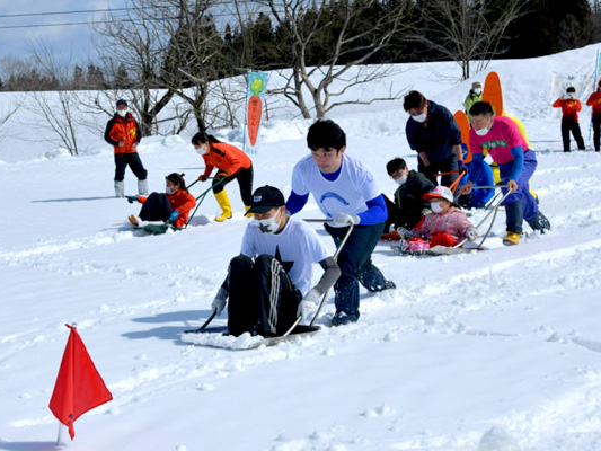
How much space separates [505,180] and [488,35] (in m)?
29.4

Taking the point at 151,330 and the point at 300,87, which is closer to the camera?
the point at 151,330

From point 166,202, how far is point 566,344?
21.8 ft

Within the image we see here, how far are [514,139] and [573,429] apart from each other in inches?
201

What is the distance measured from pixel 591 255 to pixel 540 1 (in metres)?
41.1

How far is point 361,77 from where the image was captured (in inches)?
1397

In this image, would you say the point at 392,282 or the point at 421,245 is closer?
the point at 392,282

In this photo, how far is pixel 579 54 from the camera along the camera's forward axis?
3037 centimetres

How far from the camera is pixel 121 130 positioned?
41.0 ft

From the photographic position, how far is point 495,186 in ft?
25.3

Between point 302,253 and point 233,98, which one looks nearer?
point 302,253

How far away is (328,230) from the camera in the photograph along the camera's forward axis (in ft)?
18.1

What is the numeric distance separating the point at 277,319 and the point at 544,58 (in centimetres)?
2873

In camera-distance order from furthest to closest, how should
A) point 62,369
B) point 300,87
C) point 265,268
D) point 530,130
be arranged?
point 300,87 > point 530,130 > point 265,268 > point 62,369

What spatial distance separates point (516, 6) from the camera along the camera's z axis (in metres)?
39.8

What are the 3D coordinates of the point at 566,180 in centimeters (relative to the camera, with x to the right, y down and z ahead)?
(415, -69, 1210)

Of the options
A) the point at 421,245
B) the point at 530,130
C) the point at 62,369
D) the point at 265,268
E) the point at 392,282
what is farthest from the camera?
the point at 530,130

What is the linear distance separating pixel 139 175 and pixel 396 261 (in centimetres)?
642

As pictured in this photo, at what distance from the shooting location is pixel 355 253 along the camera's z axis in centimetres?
513

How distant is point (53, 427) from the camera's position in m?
3.56

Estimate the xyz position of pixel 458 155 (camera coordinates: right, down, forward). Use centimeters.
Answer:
(185, -83, 908)

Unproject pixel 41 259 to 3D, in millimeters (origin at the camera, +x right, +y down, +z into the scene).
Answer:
(-2910, 386, 8561)

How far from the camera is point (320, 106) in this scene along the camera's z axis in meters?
29.7
